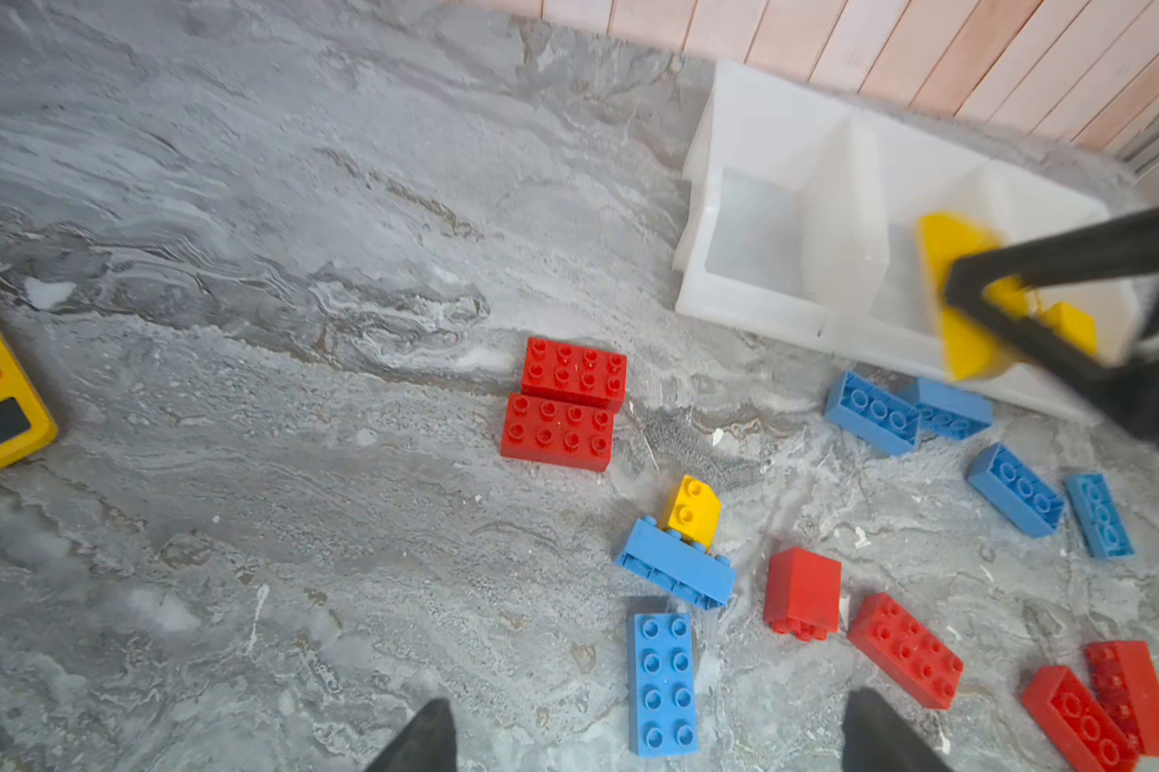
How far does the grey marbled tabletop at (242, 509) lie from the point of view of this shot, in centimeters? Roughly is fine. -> About 27 cm from the camera.
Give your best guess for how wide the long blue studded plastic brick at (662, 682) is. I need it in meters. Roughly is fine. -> 0.03 m, roughly.
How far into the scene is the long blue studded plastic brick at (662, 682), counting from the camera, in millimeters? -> Approximately 276 mm.
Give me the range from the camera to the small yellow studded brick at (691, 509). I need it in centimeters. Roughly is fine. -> Roughly 30 cm.
